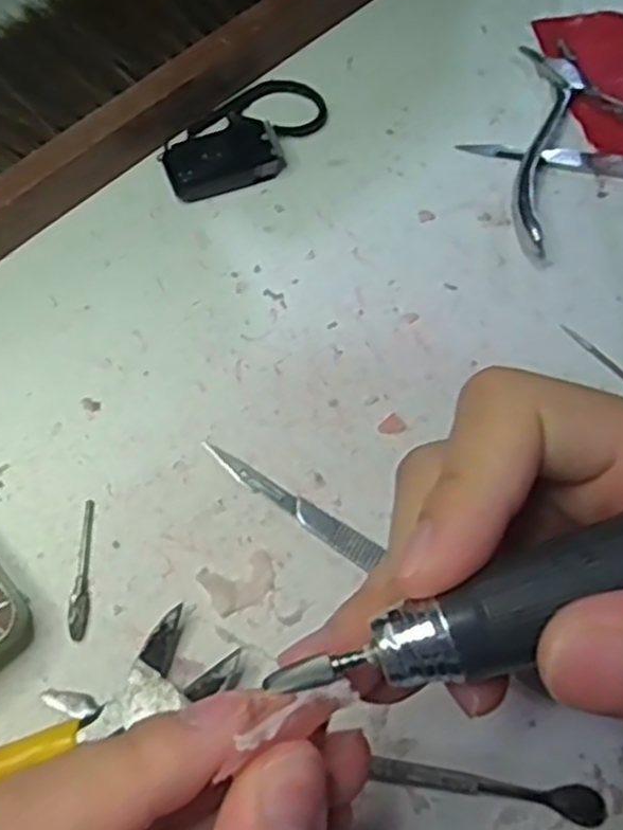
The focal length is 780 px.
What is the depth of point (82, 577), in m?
0.254
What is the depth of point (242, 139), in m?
0.319
